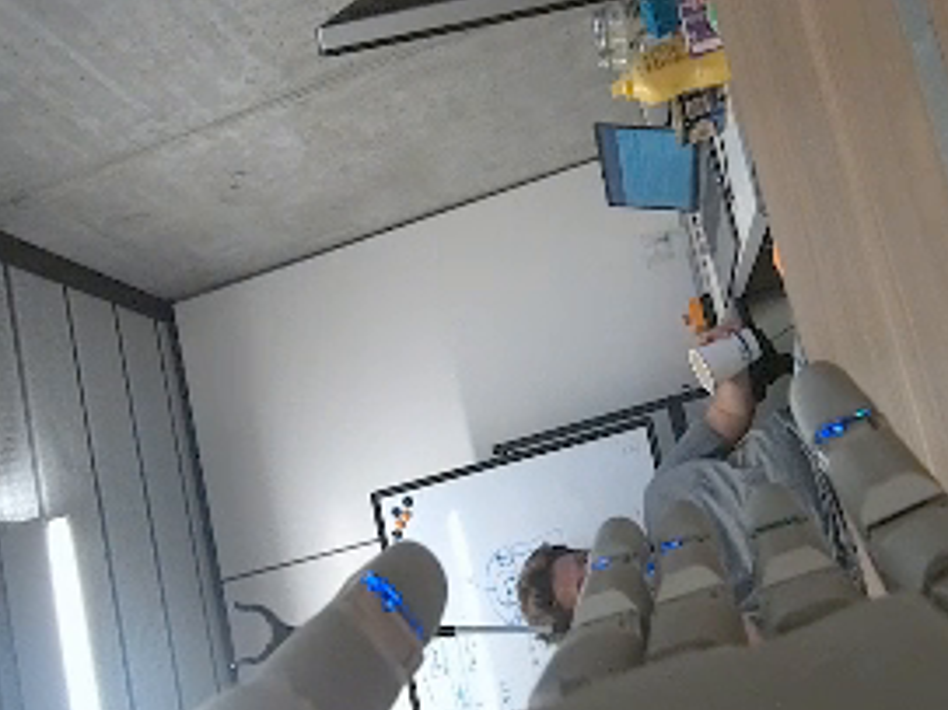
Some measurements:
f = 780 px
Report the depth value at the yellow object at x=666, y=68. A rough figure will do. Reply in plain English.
In this image, the depth of the yellow object at x=666, y=68 is roughly 125 cm.
